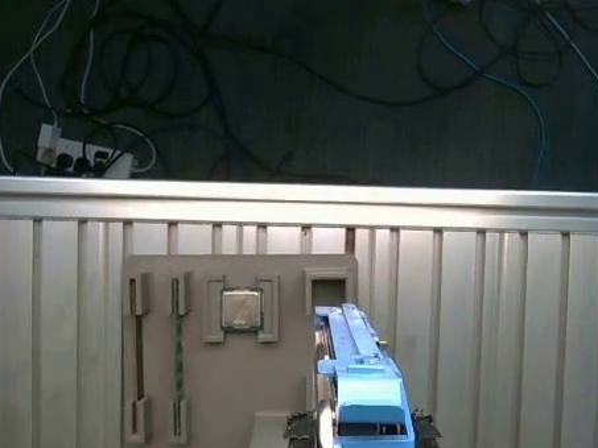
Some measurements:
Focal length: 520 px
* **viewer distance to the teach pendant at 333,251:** not in frame
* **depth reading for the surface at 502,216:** 46.7 cm
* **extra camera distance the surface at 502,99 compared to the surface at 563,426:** 82.3 cm
